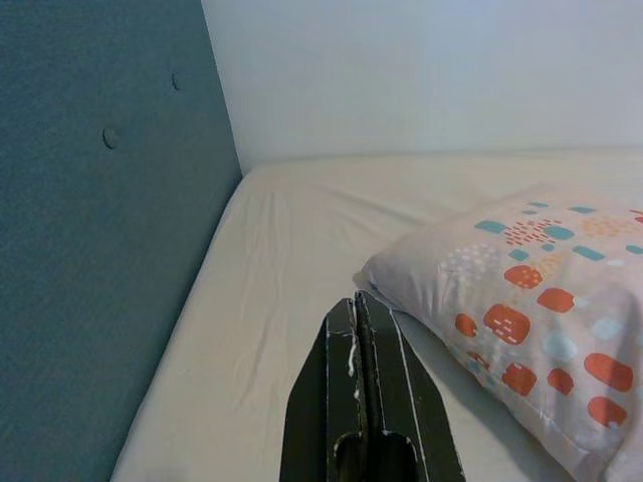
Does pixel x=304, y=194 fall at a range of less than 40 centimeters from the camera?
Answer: No.
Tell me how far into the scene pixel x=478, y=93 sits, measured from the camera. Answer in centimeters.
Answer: 87.7 centimeters.
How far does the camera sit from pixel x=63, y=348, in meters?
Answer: 0.363 meters.
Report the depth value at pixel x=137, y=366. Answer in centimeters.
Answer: 48.0 centimeters.
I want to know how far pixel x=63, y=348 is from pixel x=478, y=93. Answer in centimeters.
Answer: 86.4 centimeters.
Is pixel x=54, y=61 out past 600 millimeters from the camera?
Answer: No.
